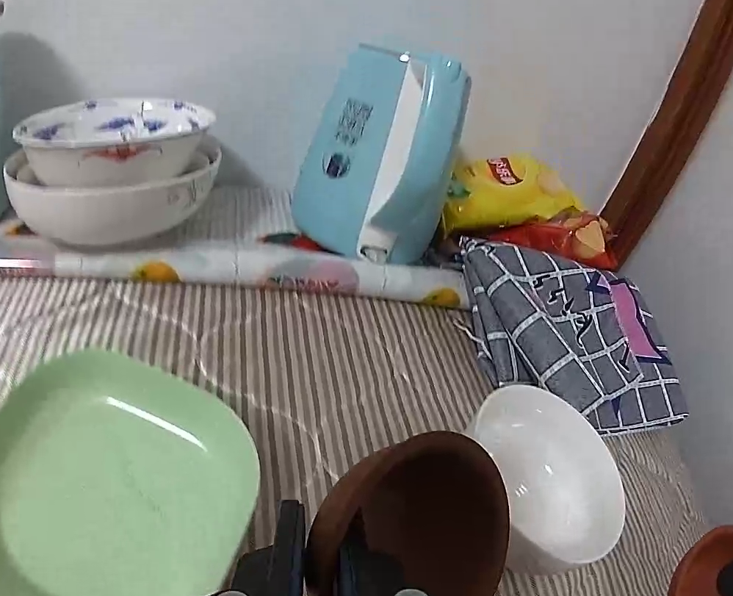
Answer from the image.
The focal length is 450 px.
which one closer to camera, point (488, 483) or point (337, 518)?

It's point (337, 518).

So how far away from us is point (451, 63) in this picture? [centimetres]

That's 30.1 cm.

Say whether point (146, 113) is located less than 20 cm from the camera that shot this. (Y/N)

N

